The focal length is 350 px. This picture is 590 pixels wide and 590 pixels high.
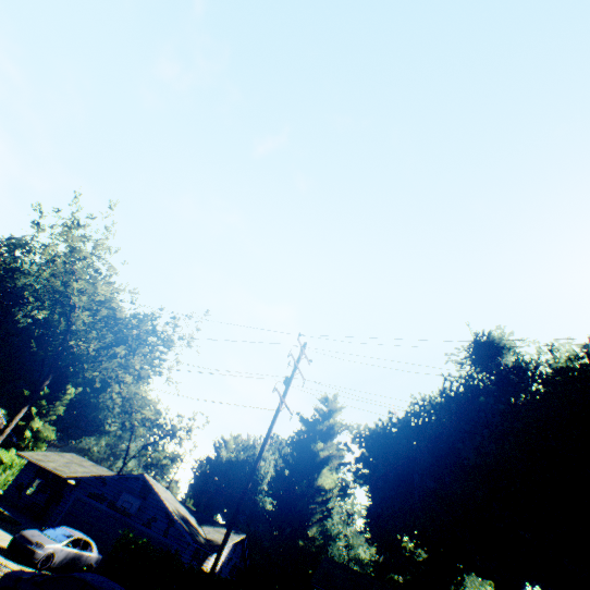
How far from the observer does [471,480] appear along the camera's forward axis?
85.2ft

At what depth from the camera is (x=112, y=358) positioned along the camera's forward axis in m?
37.6

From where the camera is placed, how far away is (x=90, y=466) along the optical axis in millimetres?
34125

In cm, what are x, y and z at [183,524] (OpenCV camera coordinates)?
(-745, 1523, 2256)

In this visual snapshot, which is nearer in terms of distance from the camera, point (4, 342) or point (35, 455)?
point (35, 455)

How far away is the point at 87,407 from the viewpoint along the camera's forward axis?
68.1m

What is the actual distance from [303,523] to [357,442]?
11.1 metres

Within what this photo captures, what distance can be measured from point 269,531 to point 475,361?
26903 mm

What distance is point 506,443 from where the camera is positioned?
2164cm

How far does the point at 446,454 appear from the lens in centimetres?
2600

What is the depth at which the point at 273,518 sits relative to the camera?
1459 inches

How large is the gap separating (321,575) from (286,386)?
1834cm

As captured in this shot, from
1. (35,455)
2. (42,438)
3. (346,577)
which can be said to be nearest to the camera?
(346,577)

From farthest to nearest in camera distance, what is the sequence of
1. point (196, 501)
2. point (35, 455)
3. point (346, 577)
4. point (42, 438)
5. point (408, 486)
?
point (196, 501) → point (42, 438) → point (35, 455) → point (408, 486) → point (346, 577)

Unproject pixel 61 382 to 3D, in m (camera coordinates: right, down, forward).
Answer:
(-40.99, 15.41, 58.84)

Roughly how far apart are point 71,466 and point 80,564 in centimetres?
1892

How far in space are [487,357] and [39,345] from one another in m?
65.6

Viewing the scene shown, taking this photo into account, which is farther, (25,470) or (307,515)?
(307,515)

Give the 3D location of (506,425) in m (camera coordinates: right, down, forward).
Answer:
(12.75, 7.90, 21.63)

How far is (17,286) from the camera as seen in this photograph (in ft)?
204

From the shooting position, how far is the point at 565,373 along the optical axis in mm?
27156

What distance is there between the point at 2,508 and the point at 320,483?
29442 millimetres

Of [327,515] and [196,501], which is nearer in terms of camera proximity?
[327,515]
